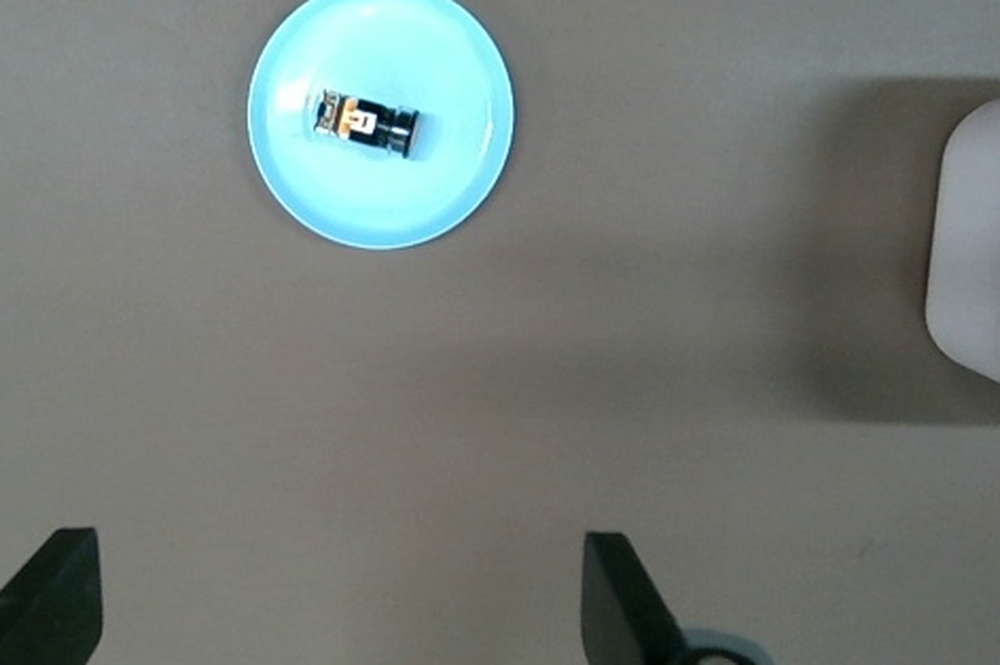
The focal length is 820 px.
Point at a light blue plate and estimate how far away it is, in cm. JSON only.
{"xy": [397, 45], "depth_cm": 57.7}
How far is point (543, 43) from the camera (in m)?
0.583
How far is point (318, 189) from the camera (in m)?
0.593
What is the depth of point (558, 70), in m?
0.586
